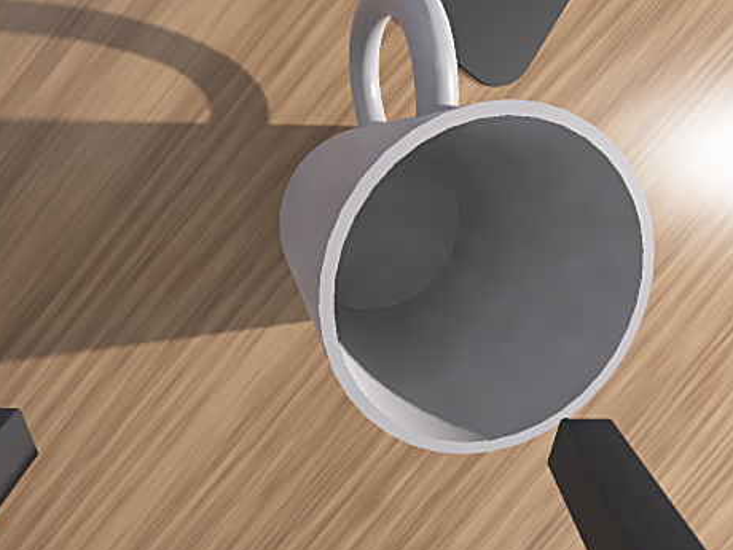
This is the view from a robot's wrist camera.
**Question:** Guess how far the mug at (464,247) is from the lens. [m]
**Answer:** Its depth is about 0.192m.

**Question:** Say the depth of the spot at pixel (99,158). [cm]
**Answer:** Estimated at 15.8cm.

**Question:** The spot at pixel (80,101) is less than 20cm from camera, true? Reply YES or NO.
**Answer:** YES

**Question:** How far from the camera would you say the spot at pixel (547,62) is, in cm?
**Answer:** Approximately 19.5cm.

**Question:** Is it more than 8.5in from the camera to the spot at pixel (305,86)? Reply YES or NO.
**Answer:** NO

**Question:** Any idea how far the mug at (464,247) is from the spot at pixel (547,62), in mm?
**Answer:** I get 87mm.

